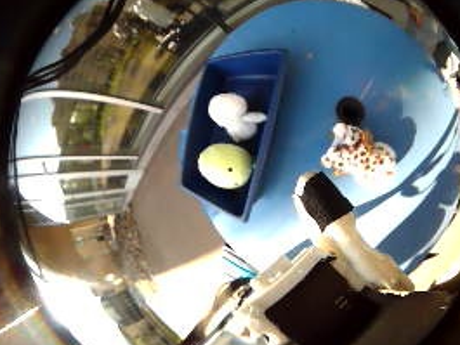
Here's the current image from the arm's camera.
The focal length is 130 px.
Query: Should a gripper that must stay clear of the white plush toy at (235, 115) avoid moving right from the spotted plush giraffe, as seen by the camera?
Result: no
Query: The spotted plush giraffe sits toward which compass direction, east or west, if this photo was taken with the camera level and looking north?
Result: east
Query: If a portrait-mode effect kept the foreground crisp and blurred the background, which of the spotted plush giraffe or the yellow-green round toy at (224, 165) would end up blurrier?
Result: the yellow-green round toy
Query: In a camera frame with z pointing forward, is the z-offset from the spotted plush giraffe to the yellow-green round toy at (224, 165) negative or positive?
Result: positive
